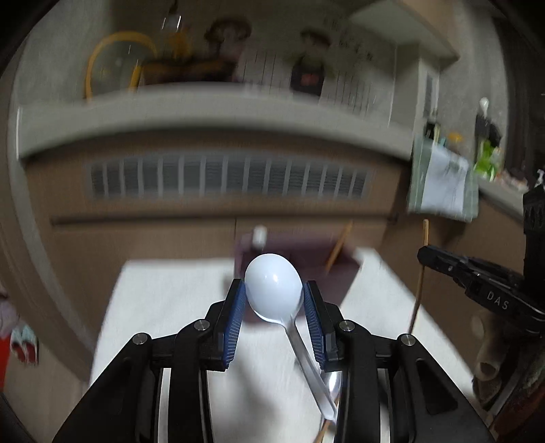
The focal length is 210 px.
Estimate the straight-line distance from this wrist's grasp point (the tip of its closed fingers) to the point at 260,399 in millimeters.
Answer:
185

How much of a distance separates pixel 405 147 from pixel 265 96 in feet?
1.093

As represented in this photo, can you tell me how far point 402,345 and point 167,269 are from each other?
0.411 meters

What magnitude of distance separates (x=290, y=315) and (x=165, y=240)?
337mm

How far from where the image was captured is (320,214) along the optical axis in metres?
0.439

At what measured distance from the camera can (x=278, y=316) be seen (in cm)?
11.5

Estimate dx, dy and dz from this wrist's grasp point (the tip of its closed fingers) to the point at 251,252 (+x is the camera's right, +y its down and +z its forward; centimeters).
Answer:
(-3.2, -0.3, 17.7)

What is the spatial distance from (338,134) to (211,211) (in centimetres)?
26.9

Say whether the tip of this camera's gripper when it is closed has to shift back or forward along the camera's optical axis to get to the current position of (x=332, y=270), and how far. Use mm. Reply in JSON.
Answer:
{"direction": "forward", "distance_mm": 147}

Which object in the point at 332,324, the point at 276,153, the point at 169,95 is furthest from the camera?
the point at 276,153

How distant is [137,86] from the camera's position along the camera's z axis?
0.432 meters

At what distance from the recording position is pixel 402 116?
855mm

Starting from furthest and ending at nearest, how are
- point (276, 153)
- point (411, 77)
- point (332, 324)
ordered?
1. point (411, 77)
2. point (276, 153)
3. point (332, 324)

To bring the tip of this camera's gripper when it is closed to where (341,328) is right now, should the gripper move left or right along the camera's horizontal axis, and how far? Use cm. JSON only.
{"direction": "right", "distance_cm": 2.8}

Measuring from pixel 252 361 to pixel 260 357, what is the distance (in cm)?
1.4

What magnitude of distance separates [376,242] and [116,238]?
24.85 inches

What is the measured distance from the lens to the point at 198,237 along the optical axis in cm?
38.8

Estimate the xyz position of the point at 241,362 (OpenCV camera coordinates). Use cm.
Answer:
(-4.3, 17.8, 24.2)

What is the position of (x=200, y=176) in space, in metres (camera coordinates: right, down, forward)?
(-0.122, -0.092, 0.332)

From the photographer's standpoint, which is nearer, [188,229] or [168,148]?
[168,148]

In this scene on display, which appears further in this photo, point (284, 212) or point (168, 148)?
point (284, 212)

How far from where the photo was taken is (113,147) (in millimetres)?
259

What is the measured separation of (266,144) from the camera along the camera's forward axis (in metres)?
0.338

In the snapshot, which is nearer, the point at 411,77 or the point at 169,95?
the point at 169,95

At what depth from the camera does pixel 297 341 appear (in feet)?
0.355

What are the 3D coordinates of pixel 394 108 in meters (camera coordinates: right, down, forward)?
(0.688, -0.689, 0.892)

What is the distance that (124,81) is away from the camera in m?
0.454
